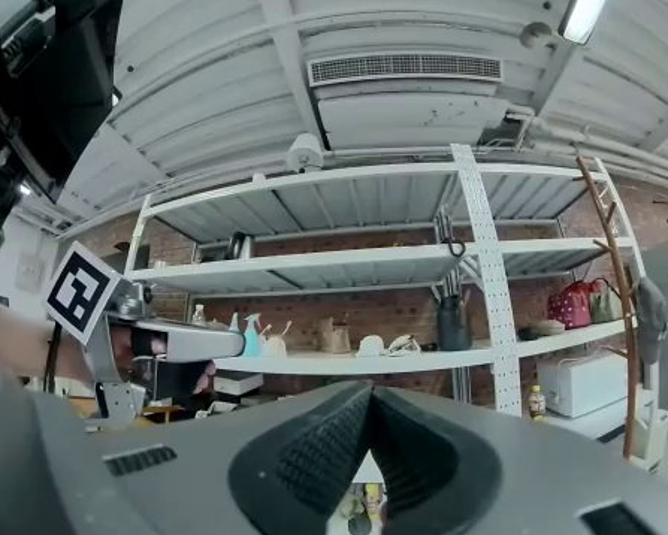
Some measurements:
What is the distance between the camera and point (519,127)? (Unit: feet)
approximately 4 ft
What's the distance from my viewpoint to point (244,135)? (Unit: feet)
approximately 6 ft
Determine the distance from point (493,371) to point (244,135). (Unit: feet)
approximately 8 ft
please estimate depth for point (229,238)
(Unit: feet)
approximately 6 ft
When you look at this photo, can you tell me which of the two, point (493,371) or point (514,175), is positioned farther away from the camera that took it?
point (514,175)
